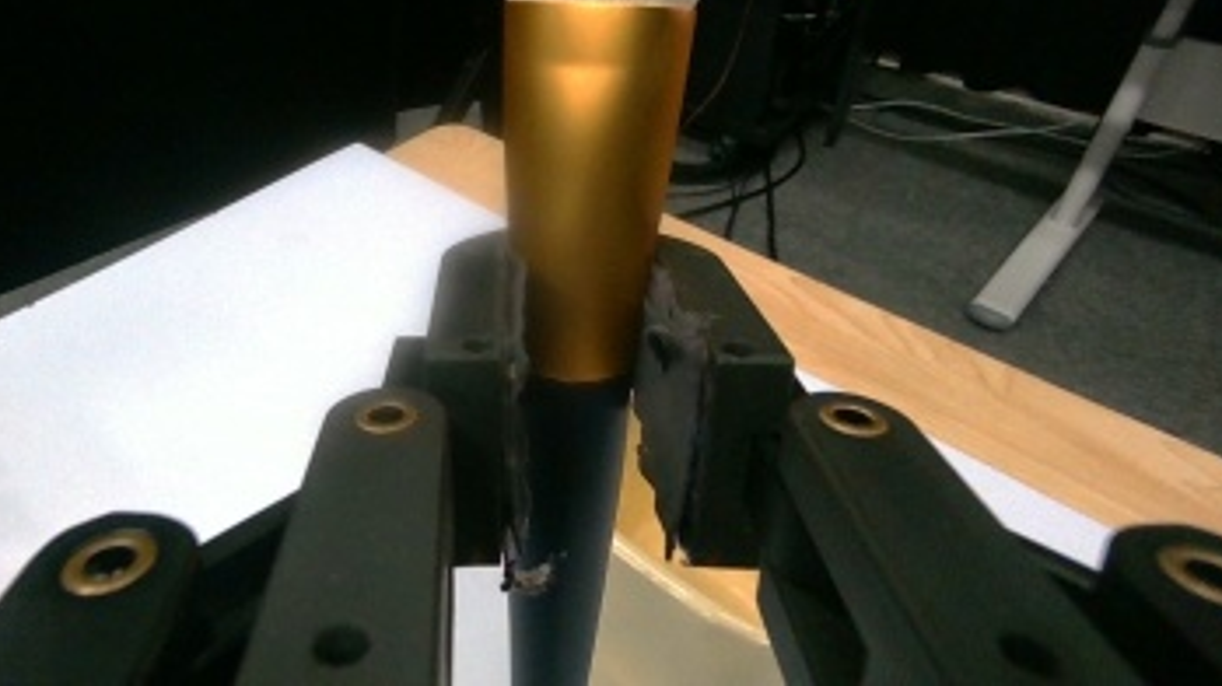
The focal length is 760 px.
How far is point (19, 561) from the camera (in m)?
0.320
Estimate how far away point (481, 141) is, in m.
0.622
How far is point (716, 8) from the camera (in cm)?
139.7
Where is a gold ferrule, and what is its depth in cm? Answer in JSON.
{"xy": [596, 54], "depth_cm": 7.0}
